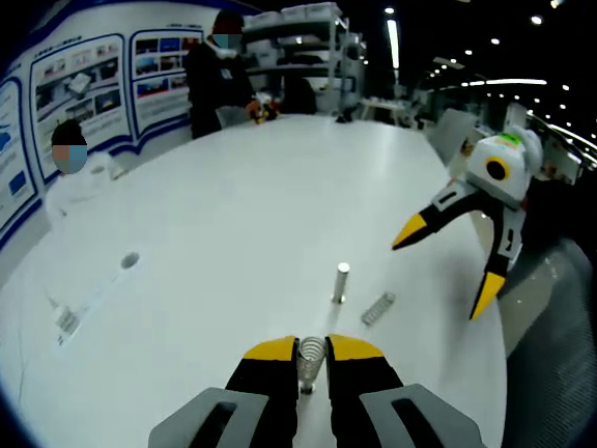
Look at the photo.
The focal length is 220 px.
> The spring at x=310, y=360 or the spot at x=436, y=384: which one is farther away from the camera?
the spot at x=436, y=384
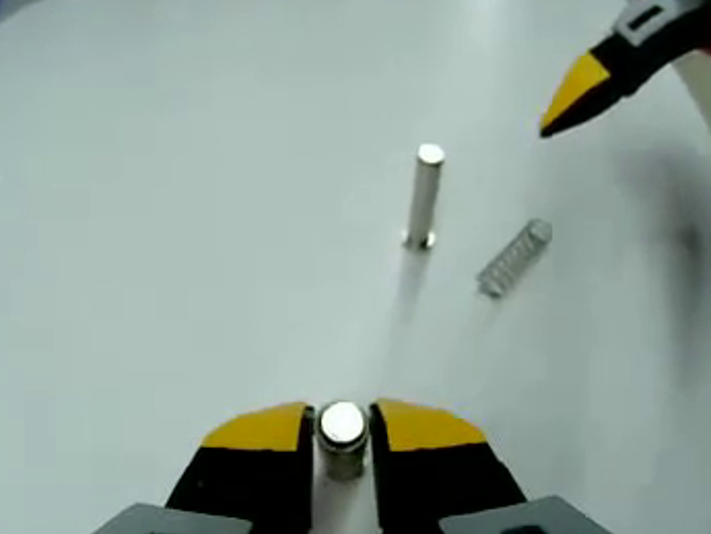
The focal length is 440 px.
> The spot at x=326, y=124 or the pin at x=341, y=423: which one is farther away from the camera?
the spot at x=326, y=124
